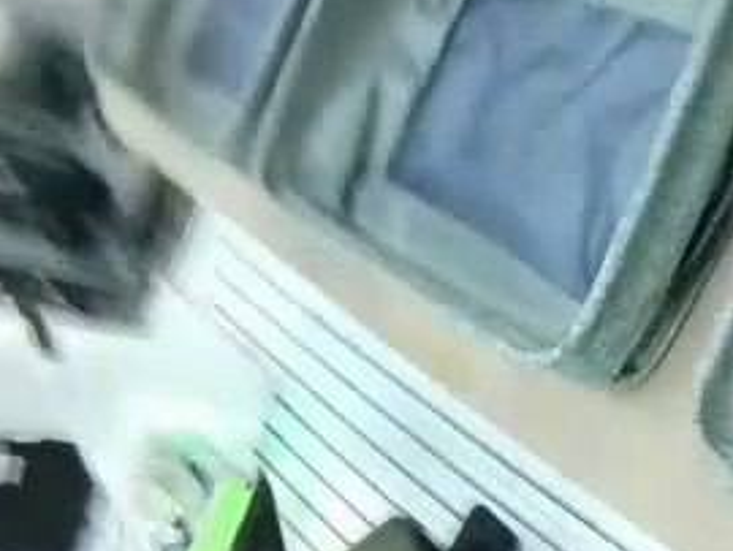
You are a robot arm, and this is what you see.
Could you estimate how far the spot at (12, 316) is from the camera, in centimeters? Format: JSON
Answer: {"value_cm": 87.6}
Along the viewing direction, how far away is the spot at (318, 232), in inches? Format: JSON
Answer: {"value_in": 23.6}
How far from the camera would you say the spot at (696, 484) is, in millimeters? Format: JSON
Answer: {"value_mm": 472}
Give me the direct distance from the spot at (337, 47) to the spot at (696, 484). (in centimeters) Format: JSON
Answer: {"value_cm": 36.4}
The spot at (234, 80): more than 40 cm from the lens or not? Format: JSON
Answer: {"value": true}
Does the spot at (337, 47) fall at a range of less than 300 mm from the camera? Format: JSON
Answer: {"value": false}
